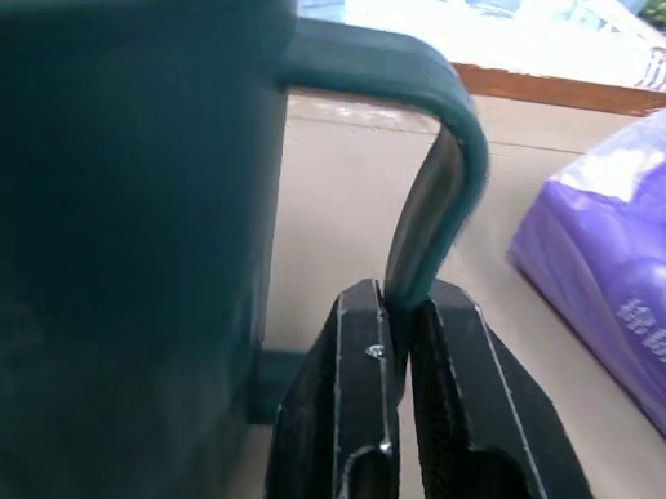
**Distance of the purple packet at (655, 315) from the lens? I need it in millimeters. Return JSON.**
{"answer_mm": 144}

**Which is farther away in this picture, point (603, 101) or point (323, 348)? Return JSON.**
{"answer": "point (603, 101)"}

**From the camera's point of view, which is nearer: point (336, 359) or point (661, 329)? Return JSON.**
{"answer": "point (336, 359)"}

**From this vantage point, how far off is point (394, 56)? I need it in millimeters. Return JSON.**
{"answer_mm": 68}

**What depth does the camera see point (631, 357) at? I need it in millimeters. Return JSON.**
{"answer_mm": 150}

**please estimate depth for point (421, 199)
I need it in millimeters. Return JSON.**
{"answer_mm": 75}

